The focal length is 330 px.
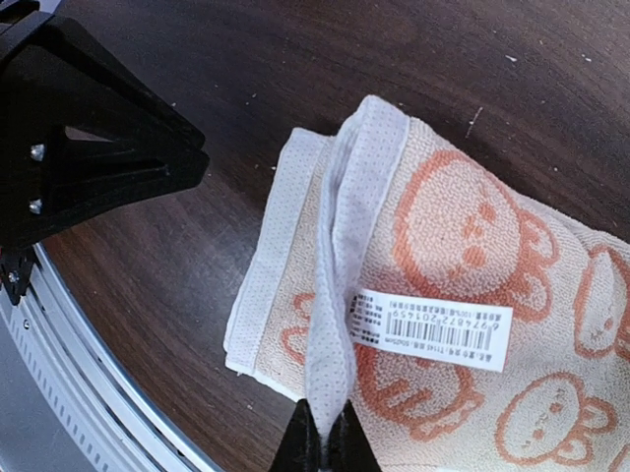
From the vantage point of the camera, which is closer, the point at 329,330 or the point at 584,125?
the point at 329,330

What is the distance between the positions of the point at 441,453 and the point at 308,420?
7.9 cm

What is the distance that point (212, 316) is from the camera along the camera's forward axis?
17.1 centimetres

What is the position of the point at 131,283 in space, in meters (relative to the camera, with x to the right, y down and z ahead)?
(-0.121, 0.032, 0.189)

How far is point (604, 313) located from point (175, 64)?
0.890 ft

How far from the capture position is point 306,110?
0.161m

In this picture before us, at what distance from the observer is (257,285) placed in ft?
0.489

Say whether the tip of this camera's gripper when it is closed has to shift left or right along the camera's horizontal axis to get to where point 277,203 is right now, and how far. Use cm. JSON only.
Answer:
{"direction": "left", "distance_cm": 2.1}

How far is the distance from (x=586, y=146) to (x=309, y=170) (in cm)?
13.6

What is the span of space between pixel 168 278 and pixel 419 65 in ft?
0.588

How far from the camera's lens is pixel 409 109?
14.7 cm

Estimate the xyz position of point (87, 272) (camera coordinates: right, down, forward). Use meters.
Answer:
(-0.171, 0.029, 0.203)

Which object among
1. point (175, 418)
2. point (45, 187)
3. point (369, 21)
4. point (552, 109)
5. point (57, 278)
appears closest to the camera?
point (45, 187)

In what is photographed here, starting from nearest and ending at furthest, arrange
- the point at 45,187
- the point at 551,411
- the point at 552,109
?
1. the point at 45,187
2. the point at 551,411
3. the point at 552,109

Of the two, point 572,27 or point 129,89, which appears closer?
point 129,89

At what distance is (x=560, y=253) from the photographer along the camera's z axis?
0.103 meters

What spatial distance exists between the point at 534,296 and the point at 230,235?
143mm

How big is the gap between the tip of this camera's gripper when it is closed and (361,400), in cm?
2.8

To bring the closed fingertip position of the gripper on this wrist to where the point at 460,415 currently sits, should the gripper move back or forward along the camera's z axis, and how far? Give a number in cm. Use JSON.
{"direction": "forward", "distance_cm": 1.8}

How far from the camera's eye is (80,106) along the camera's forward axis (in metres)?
0.069

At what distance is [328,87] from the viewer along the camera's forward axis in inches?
6.25

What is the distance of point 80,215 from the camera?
3.74 inches

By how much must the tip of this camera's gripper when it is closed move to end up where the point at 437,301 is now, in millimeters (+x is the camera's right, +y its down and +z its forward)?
(36, -33, 9)

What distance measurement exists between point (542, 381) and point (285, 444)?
4.17 inches

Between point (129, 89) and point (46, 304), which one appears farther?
point (46, 304)

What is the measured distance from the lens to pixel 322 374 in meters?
0.080

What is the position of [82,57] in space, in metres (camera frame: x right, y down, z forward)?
(-0.079, -0.059, 0.081)
